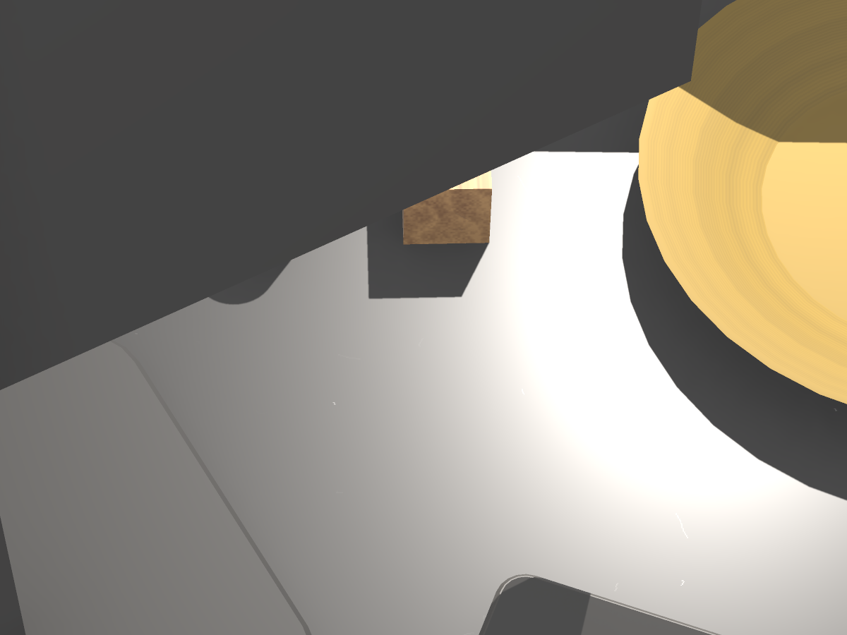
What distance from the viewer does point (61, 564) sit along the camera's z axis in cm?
86.4

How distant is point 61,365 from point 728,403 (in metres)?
0.23

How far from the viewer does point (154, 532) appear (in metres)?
0.87

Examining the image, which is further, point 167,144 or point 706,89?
point 706,89

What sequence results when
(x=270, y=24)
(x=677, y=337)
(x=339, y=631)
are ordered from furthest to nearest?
(x=677, y=337), (x=339, y=631), (x=270, y=24)

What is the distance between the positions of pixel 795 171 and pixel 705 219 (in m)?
0.05

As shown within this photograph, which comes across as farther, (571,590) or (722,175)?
(722,175)

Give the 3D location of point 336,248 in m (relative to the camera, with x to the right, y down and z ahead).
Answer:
(-0.031, -0.025, 0.955)

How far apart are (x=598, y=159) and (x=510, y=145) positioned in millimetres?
166

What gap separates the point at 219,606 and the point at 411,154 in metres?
0.17

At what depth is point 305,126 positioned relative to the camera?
0.76 m

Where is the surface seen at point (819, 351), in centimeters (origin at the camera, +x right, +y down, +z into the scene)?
(13.5, 1.1, 91.4)

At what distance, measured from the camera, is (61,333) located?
768 millimetres

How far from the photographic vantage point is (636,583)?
874 mm

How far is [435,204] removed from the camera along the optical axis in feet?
3.08

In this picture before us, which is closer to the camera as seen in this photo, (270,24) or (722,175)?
(270,24)

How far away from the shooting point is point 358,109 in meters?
0.76

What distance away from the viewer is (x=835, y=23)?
3.290ft

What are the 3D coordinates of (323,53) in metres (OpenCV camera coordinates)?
(-0.027, -0.073, 0.737)

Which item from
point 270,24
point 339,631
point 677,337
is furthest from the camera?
point 677,337

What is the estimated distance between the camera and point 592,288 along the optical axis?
37.22 inches

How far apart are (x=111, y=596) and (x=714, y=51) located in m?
0.31

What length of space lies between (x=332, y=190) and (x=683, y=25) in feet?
0.40
